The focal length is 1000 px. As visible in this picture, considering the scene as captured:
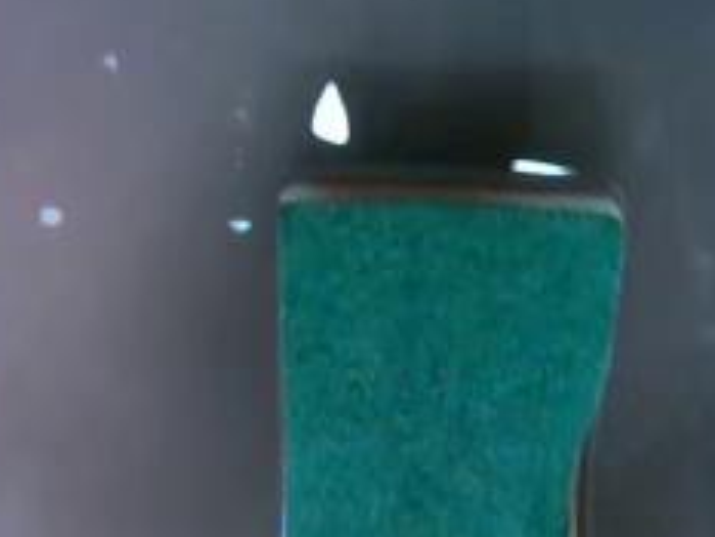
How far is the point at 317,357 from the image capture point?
0.166 meters

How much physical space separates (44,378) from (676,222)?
127 mm

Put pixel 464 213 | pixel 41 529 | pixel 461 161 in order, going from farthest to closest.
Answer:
pixel 41 529 > pixel 461 161 > pixel 464 213

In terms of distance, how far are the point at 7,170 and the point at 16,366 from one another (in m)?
0.040

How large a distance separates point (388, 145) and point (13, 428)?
9.6 centimetres

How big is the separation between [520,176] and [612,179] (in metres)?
0.017

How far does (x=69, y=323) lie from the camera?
0.197m

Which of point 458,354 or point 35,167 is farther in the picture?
point 35,167

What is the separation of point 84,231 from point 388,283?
2.60 inches

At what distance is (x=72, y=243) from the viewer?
0.193 meters

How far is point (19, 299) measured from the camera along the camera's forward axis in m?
0.197

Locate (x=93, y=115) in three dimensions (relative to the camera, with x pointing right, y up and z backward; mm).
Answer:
(-49, 28, -187)

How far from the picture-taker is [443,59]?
18.1 centimetres

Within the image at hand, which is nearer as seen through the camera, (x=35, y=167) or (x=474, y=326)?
(x=474, y=326)

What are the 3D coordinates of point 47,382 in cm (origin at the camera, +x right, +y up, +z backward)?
(-6.3, -2.3, -20.0)

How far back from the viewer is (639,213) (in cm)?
18.4

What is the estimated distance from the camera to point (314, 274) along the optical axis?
0.534ft

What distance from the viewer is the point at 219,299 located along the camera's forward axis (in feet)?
0.635

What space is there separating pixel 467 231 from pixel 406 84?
0.037 meters

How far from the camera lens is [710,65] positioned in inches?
6.98

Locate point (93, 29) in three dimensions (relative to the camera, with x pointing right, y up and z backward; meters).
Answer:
(-0.048, 0.044, -0.184)

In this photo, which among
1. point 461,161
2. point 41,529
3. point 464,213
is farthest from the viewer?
point 41,529

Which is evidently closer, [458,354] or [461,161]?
[458,354]
